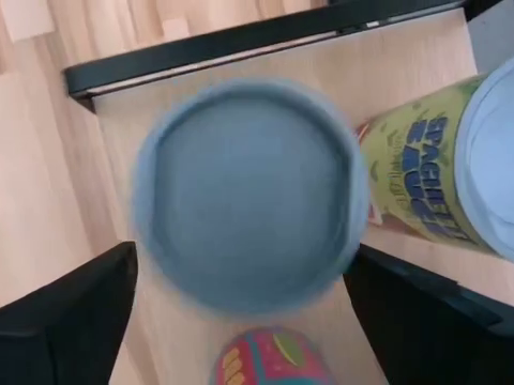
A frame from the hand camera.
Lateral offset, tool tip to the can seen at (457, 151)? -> 5.8 cm to the right
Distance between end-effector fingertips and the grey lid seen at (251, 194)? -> About 2.0 cm
